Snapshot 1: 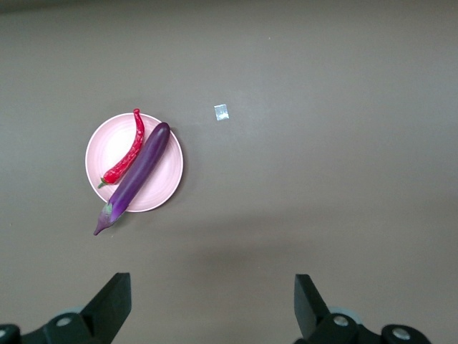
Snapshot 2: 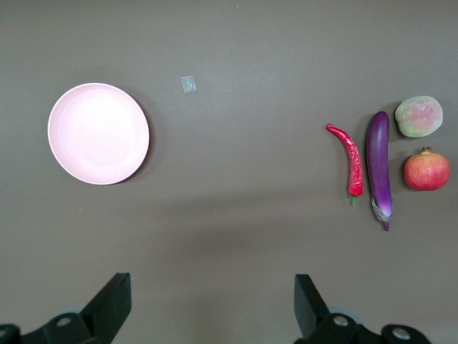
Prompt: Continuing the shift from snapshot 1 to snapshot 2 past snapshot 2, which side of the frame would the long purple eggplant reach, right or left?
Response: right

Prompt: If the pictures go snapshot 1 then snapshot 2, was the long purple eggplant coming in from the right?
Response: no

